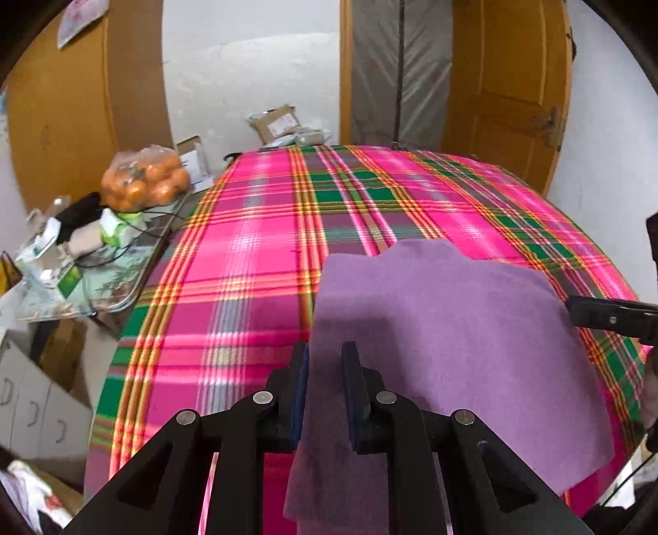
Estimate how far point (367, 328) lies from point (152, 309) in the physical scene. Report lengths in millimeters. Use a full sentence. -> Going straight from point (152, 309) to point (367, 328) covers 190 millimeters.
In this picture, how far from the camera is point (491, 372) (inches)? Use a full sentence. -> The z-distance from the camera to point (491, 372) is 4.5 inches.
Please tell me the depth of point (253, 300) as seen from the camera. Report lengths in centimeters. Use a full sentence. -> The distance between the lens and point (253, 300) is 20.2 centimeters.
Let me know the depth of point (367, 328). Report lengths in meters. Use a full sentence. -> The z-distance from the camera to point (367, 328) is 0.138 meters.
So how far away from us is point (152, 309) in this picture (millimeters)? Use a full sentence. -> In camera coordinates, point (152, 309) has a depth of 192 millimeters.
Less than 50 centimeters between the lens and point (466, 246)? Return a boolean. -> True
